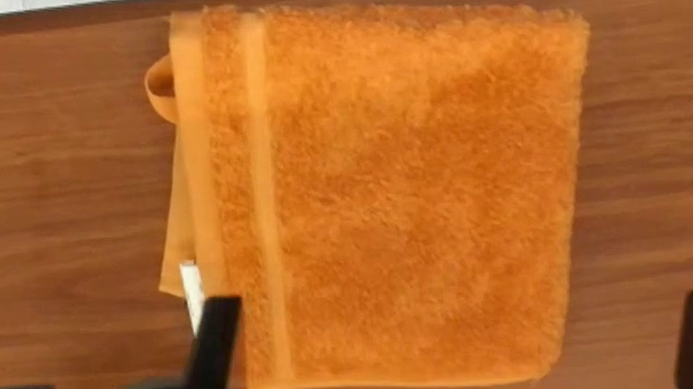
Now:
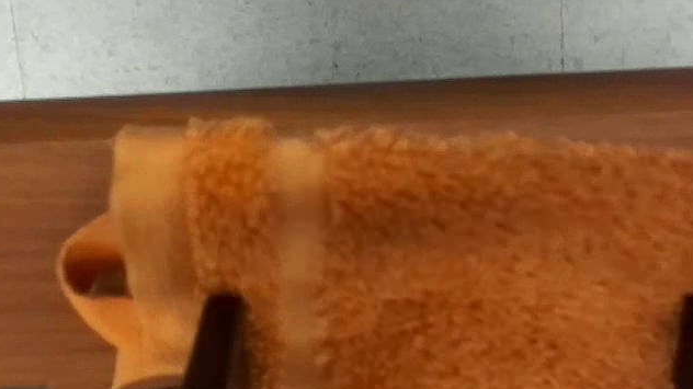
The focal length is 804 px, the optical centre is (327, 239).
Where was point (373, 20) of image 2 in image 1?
out of view
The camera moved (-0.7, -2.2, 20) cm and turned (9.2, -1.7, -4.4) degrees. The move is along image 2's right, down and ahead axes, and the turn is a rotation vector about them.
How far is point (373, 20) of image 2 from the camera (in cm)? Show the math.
In image 1: out of view, so can't triangulate
Depth by eye: about 87.8 cm
